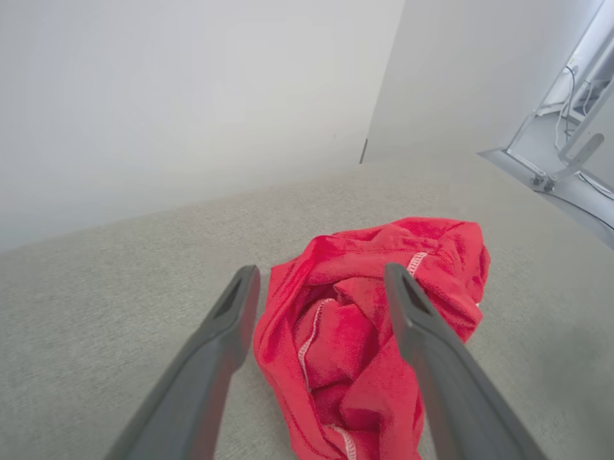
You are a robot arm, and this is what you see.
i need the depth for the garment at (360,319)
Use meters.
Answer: Its depth is about 0.219 meters.
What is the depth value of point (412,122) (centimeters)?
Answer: Maybe 87.5 centimeters.
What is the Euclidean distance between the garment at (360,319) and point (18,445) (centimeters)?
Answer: I get 24.6 centimeters.
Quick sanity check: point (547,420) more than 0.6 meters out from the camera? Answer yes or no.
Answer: No
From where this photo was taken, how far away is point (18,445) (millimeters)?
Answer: I'd estimate 212 millimeters.
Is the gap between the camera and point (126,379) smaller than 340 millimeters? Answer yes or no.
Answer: Yes
